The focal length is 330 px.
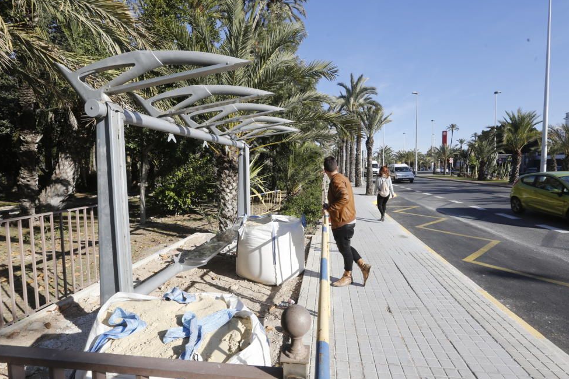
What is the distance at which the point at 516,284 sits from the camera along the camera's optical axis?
5.07m

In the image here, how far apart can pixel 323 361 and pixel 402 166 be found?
117ft

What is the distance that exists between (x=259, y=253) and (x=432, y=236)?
5.67 meters

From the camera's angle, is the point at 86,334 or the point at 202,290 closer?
the point at 86,334

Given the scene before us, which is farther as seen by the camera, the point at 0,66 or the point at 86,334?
the point at 0,66

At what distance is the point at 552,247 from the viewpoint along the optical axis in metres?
7.22

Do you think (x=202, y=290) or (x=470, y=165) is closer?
(x=202, y=290)

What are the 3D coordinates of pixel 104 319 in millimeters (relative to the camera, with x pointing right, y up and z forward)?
(-1338, -967, 2480)

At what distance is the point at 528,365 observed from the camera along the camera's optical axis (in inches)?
112

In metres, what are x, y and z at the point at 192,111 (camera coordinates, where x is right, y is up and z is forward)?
(-0.96, 0.82, 3.50)

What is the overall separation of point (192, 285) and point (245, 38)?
5.22 m

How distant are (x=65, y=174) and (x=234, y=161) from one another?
595 centimetres

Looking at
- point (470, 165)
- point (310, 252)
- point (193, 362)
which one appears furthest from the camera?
point (470, 165)

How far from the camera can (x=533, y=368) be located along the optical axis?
2.81 metres

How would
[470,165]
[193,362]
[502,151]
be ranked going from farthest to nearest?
[470,165], [502,151], [193,362]

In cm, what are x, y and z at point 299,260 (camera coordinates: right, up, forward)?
(23, -108, 503)

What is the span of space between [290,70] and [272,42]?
2.46 feet

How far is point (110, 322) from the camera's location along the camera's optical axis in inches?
92.4

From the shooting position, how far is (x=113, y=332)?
221 cm

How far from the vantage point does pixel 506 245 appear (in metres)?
7.54

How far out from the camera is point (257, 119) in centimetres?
507

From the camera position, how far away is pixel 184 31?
7026mm

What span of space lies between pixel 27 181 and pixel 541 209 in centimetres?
1504
